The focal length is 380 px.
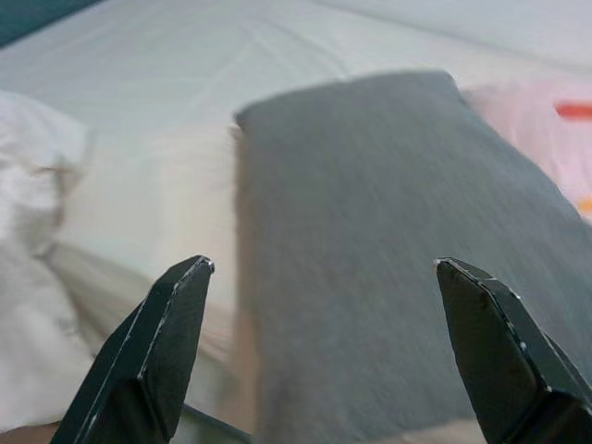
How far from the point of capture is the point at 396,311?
248 mm

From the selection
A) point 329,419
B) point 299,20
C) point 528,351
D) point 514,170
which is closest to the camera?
point 528,351

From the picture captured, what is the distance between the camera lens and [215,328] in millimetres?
345

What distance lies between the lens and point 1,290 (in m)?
0.279

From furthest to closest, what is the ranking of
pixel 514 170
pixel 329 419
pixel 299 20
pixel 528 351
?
pixel 299 20 > pixel 514 170 > pixel 329 419 > pixel 528 351

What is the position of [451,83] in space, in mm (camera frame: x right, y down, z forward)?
(182, -164, 448)

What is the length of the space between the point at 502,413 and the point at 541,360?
0.015 m

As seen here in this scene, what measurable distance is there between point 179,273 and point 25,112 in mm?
420

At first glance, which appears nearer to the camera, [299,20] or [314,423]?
[314,423]

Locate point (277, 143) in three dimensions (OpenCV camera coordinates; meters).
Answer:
(-0.022, -0.081, 0.399)

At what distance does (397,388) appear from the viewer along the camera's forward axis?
0.721 feet

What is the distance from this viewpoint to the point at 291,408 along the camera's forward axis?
0.228 meters

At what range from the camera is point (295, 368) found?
24.1cm

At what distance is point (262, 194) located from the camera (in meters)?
0.367

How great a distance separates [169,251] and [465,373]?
0.354m

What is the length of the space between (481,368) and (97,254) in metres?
0.403

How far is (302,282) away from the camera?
28.0cm

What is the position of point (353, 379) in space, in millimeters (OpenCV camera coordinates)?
(33, 96, 227)

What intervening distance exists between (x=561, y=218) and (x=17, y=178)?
462 mm

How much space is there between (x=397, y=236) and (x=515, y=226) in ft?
0.295

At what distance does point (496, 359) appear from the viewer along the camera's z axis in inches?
3.08

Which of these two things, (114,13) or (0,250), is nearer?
(0,250)
